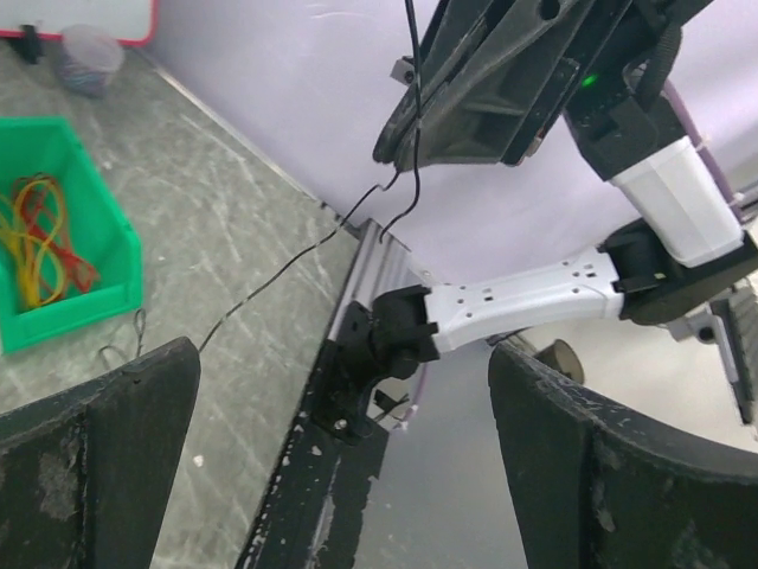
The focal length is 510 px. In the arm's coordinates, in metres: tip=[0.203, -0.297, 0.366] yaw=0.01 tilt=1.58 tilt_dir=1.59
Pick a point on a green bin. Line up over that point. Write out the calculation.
Green bin: at (116, 255)
Going straight down, the gripper lands at: (40, 557)
Offset right in the picture ≈ -0.039 m, after correcting for the viewing angle (in raw pixels, the point is right of the landing spot)
Offset up in the picture ≈ 0.233 m
Picture right, in the arm's axes = (cos(yaw), sin(yaw)) = (cos(0.01), sin(0.01)) = (1.000, 0.010)
Picture up, in the arm's axes = (-sin(yaw), cos(yaw)) = (-0.010, 1.000)
Move = offset right × picture right + offset up × picture up = -0.039 × (1.000, 0.010) + 0.233 × (-0.010, 1.000) = (-0.041, 0.233) m
New position = tip + move = (0.203, -0.297) + (-0.041, 0.233) = (0.162, -0.064) m
Distance to move = √((-0.041)² + 0.233²) = 0.237 m
Already lined up (within 0.02 m)? 0.237 ≥ 0.02, so no
